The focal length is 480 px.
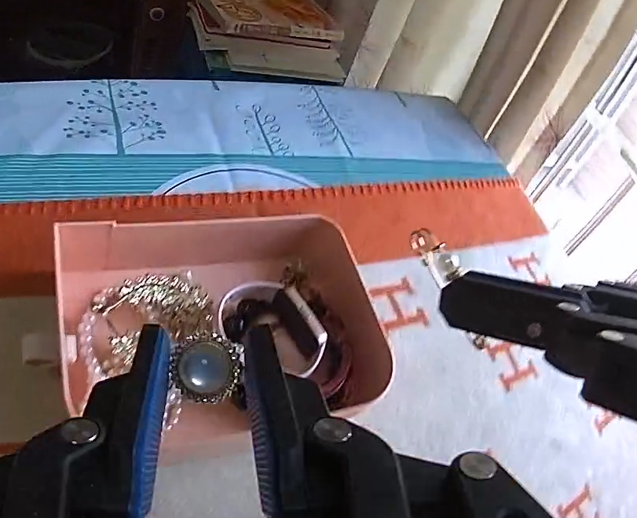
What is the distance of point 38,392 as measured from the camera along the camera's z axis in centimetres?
22.8

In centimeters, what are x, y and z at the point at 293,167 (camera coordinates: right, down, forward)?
(-2.1, -7.9, 41.0)

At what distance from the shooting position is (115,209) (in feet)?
1.037

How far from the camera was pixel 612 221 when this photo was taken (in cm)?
67.9

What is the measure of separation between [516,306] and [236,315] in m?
0.174

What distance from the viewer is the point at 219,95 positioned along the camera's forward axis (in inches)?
17.16

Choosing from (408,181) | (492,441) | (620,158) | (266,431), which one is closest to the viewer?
(266,431)

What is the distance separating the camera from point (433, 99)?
23.00 inches

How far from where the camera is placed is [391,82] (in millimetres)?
781

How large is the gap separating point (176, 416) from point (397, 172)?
311 mm

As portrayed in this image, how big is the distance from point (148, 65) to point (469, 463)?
117.4 centimetres

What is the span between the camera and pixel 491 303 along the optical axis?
0.522ft

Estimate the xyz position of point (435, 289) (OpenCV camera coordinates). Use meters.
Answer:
(0.096, 0.026, 0.386)

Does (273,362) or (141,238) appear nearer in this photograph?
(273,362)

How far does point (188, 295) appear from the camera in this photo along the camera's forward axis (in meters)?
0.290

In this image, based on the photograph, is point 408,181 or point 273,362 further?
point 408,181

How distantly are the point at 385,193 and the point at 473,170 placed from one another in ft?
0.485

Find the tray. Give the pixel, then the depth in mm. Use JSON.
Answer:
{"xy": [360, 300], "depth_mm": 299}
